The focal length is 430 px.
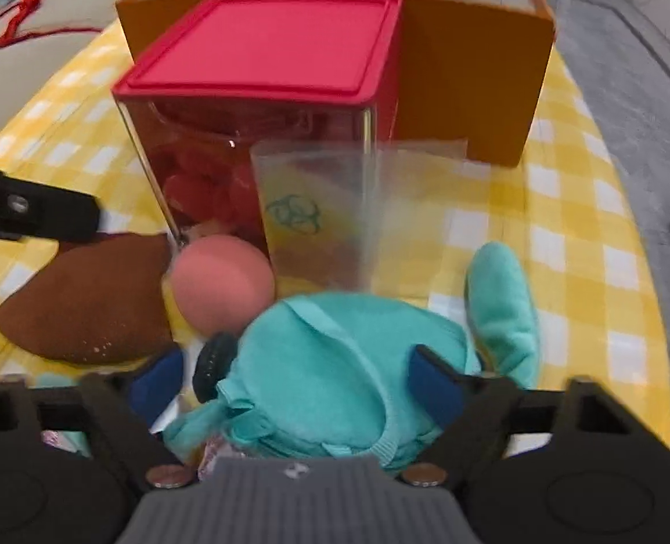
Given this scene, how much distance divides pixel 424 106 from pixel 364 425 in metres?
0.212

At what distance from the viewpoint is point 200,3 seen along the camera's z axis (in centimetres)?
23.5

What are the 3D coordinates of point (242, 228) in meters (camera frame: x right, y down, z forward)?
(-0.048, -0.023, 0.224)

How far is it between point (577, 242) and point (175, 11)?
0.307 m

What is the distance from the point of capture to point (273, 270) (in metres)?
0.211

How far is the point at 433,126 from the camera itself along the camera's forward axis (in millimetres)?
278

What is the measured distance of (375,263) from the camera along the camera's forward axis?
8.42 inches

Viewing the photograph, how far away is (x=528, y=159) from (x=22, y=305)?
36.7 cm

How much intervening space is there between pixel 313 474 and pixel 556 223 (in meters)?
0.259

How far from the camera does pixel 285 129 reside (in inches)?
6.38

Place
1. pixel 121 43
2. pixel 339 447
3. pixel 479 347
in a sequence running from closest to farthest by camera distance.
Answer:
pixel 339 447, pixel 479 347, pixel 121 43

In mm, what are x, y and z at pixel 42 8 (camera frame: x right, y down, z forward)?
(-577, -525, 605)

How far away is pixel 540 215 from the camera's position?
0.264 metres

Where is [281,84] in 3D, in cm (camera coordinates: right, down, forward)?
(-1.9, -7.0, 15.2)

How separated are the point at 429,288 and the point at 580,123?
232 mm

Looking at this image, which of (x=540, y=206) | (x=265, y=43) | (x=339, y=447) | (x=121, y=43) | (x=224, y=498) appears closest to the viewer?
(x=224, y=498)

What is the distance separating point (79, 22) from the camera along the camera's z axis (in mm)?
563

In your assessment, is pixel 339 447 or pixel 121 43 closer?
pixel 339 447

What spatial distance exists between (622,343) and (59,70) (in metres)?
0.670

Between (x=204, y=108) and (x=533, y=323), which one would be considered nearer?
(x=204, y=108)

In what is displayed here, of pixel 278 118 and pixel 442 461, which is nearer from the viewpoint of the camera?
pixel 442 461

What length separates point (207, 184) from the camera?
0.207m

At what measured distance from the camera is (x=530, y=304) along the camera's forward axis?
0.660 ft
